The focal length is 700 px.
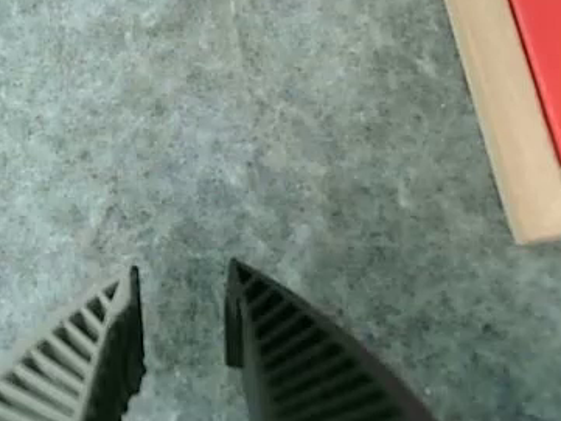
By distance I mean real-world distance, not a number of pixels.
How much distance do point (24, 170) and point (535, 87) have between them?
0.348 feet

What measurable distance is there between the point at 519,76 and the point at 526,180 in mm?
22

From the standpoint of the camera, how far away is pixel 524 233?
14.5cm

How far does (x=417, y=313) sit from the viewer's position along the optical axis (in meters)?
0.145

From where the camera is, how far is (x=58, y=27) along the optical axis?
14.6 centimetres

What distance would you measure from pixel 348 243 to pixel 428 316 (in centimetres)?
2.1

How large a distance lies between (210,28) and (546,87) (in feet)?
0.226

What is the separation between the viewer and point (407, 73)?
0.149m

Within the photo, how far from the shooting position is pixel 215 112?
14.7cm

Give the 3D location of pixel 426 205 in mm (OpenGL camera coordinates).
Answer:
(29, 1, -147)

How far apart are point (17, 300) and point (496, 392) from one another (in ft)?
0.314

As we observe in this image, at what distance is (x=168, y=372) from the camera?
141mm

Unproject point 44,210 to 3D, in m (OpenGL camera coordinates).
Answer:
(-0.049, 0.000, -0.142)

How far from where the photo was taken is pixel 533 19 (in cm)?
15.0

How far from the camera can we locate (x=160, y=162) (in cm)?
14.5

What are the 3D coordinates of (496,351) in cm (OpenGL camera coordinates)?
(4.1, -2.7, -14.5)

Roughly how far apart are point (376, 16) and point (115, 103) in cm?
5.8

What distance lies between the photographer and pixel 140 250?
143 mm
